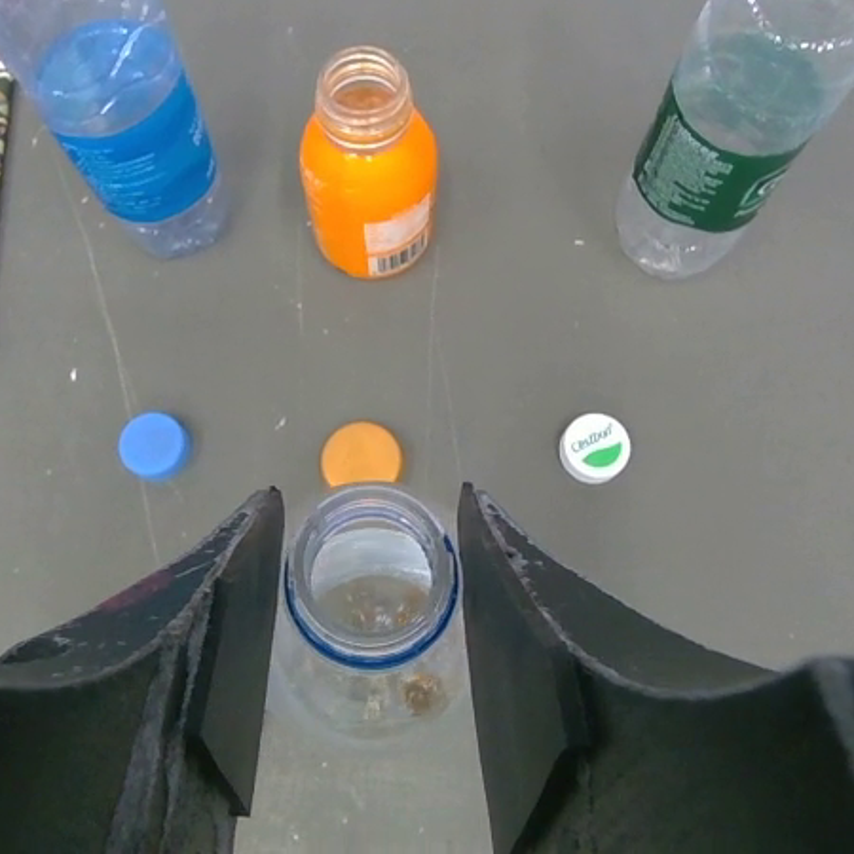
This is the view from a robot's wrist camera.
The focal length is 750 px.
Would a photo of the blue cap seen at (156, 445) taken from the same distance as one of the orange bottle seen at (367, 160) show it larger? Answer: no
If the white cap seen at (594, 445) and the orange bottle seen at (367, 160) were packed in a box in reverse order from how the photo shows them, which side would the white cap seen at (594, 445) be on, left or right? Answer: left
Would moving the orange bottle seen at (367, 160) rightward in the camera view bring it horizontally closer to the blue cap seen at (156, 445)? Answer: no
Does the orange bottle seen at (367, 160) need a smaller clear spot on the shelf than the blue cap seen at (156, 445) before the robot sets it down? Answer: no
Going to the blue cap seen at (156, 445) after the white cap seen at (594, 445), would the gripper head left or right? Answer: left
